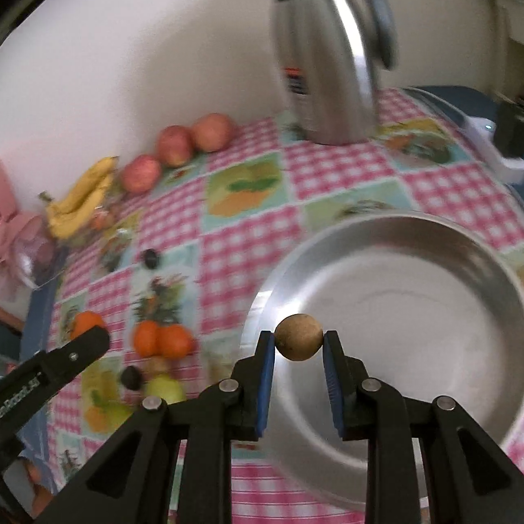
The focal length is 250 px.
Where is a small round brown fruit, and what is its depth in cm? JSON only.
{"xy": [297, 335], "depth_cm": 11.9}
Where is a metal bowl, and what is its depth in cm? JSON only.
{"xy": [436, 317], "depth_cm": 18.2}
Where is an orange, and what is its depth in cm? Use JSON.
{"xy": [146, 333], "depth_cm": 21.1}
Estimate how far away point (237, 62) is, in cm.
30.0
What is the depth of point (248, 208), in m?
0.29
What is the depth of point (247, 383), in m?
0.08
